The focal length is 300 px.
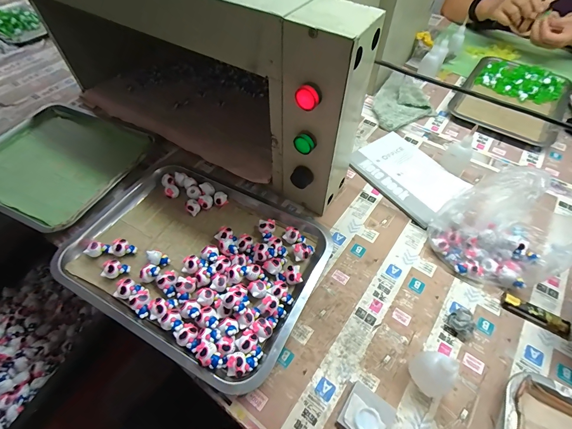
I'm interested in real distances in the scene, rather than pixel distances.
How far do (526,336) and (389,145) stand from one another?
0.375 m

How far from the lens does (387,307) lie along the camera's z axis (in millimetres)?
408

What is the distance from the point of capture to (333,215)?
0.498 meters

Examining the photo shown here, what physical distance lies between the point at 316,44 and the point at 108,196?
1.360ft

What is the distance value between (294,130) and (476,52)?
28.33 inches

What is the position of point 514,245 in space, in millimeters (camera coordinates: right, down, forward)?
(331, 45, 435)

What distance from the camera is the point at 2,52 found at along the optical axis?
2.741 ft

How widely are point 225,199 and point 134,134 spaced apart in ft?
0.932

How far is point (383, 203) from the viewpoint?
0.515 meters

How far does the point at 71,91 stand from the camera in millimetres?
747

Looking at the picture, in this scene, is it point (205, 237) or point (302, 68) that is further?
point (205, 237)

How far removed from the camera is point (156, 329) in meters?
0.378

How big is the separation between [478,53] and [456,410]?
0.863 metres

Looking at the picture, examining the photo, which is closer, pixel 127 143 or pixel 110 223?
pixel 110 223

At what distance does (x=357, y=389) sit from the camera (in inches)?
13.52

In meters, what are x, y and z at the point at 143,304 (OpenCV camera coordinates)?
(-0.184, 0.116, 0.388)

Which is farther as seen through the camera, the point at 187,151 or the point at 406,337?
the point at 187,151

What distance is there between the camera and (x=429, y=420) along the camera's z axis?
0.336m

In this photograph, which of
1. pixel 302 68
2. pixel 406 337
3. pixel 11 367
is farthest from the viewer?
pixel 11 367

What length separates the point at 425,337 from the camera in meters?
0.387

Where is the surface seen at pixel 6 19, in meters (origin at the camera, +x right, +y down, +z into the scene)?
(-0.855, -0.595, 0.916)

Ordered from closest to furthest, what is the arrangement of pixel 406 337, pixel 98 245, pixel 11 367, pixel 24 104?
pixel 406 337 → pixel 98 245 → pixel 11 367 → pixel 24 104

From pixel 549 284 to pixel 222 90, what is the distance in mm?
702
